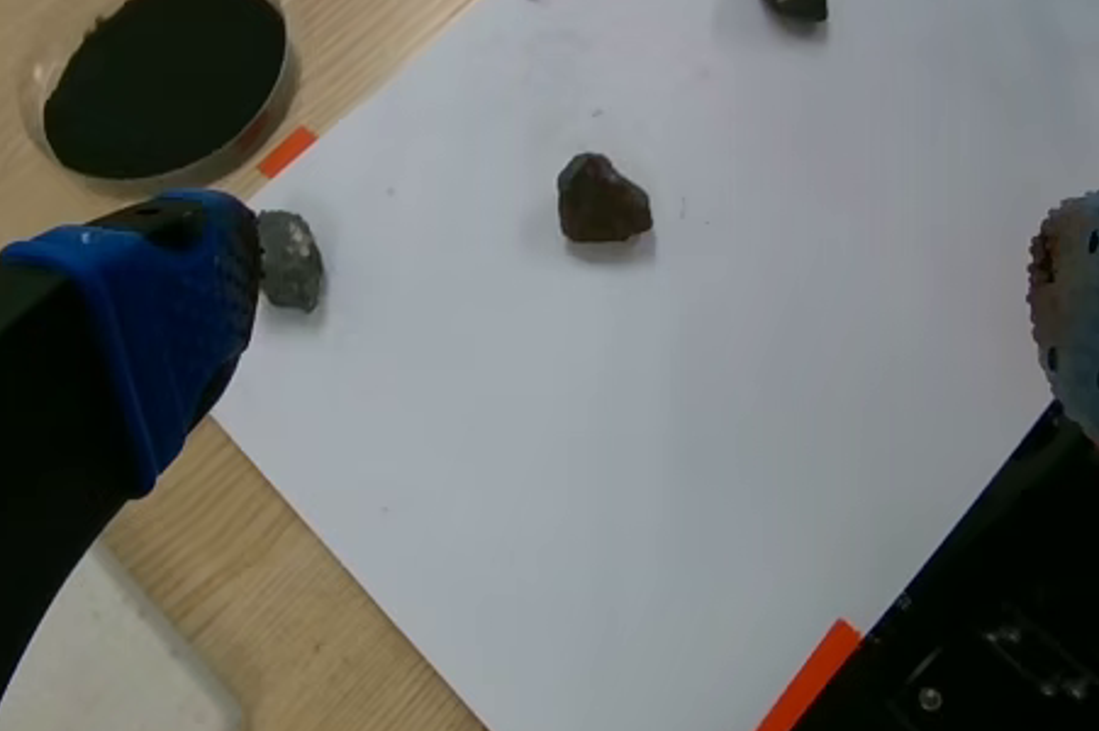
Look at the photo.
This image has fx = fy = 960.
Estimate the dark brown mineral at (605, 205)'s real width, not how big it looks in the image. Use cm.
=> 2.5cm
